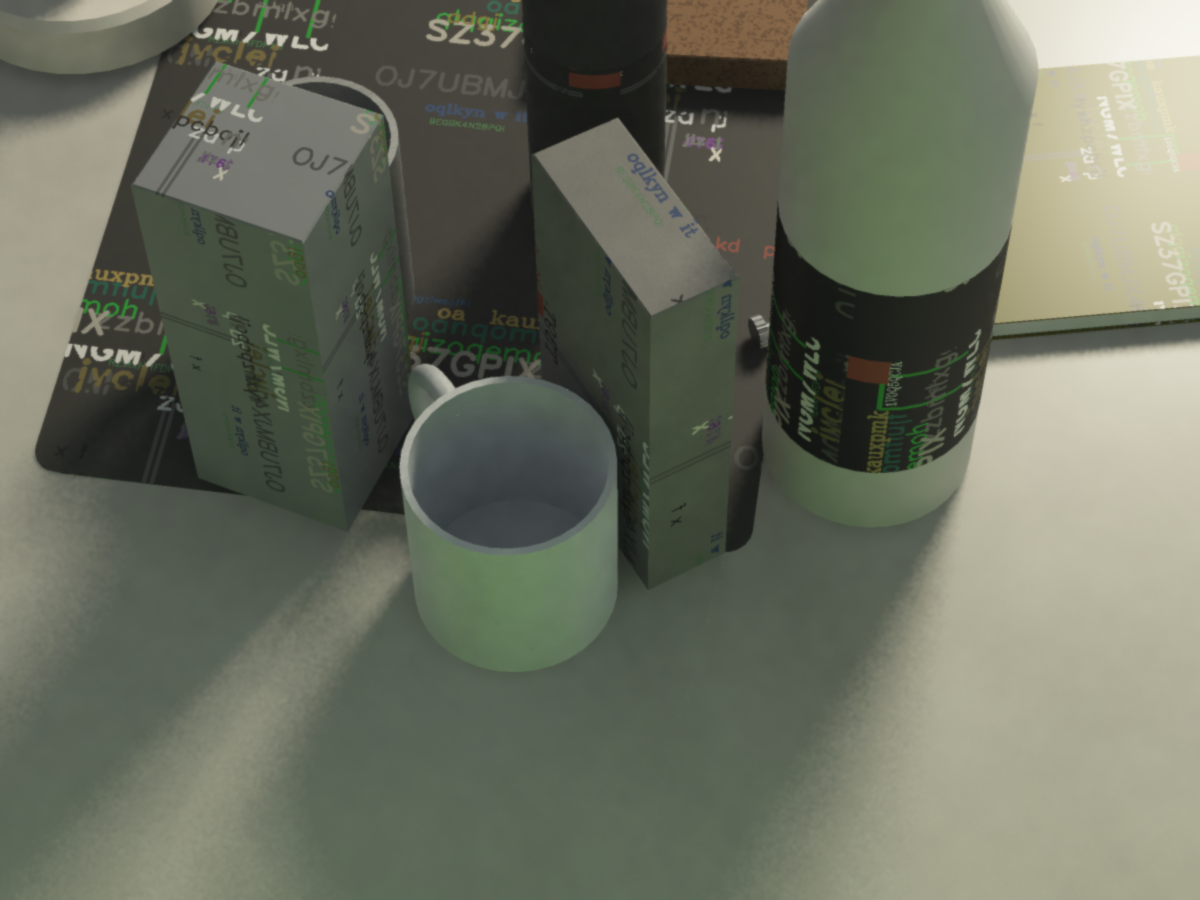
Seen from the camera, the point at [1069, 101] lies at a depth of 124.8 centimetres.
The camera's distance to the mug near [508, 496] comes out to 113.3 centimetres.
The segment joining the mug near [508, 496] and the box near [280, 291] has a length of 16.8 centimetres.
